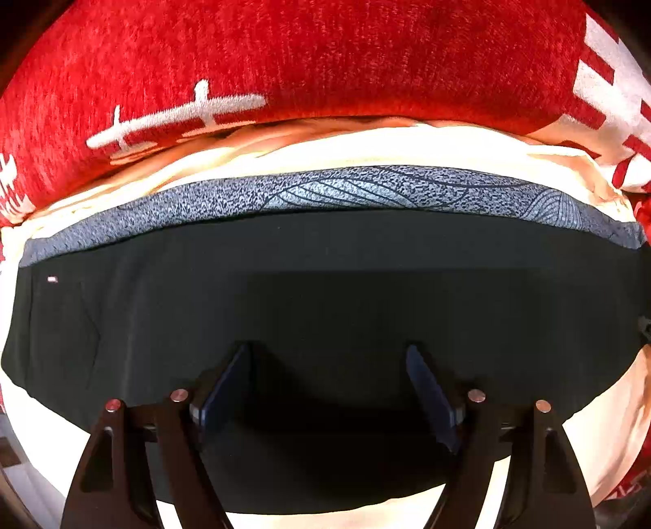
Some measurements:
camera-to-dark pants at (325, 264) distance:
5.5 inches
closer: the cream sheet at (366, 146) or the red blanket at (325, 61):
the red blanket
the spot at pixel (307, 161) camera range:
6.1 inches
range to the spot at pixel (136, 349):
5.2 inches
depth of the spot at pixel (274, 231):
5.9 inches
estimated depth of the spot at pixel (388, 89):
4.3 inches
estimated 3D distance, the cream sheet at (366, 146) to the dark pants at (325, 264):
3.4 inches
camera-to-spot at pixel (250, 208) distance:
6.2 inches
